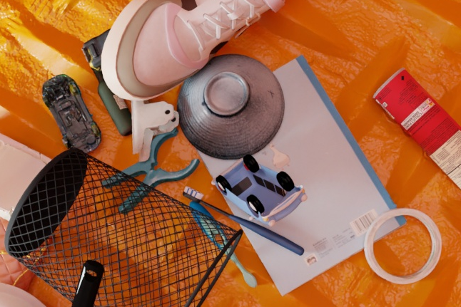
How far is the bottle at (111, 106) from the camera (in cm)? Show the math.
Edge pixels: (95, 70), (130, 134)
Real size ≈ 9.3 cm
Size in pixels = √((130 − 95)² + (134 − 70)²) = 73 px
Focal length ≈ 650 px
Distance = focal length × real size / size in pixels = 650 × 9.3 / 73 = 82.8 cm
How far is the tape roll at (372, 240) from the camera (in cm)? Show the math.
Edge pixels: (363, 247), (441, 247)
Real size ≈ 9.6 cm
Size in pixels = 441 − 363 = 78 px
Distance = focal length × real size / size in pixels = 650 × 9.6 / 78 = 80.0 cm
